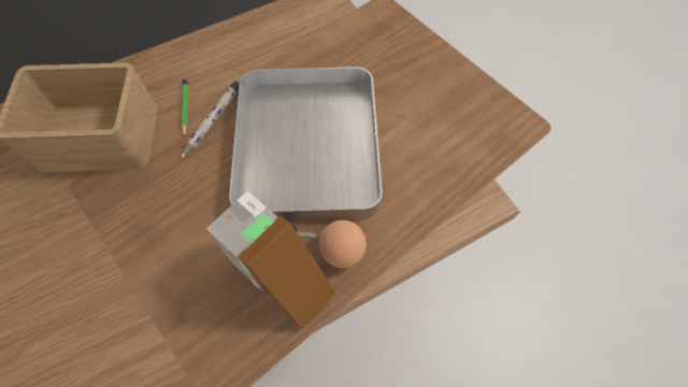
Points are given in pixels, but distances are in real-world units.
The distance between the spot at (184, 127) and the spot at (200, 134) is 0.031 m.
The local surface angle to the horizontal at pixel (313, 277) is 66 deg.
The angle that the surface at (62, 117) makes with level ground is 0 deg.
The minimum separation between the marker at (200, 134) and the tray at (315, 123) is 0.009 m.
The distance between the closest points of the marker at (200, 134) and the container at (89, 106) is 0.048 m.
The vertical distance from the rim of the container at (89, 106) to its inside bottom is 0.078 m.
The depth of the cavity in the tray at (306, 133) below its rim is 0.032 m.
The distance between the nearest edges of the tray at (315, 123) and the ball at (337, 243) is 0.015 m.
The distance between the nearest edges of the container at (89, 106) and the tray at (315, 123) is 0.126 m.
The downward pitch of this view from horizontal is 64 deg.
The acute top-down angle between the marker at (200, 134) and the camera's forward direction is 26 deg.
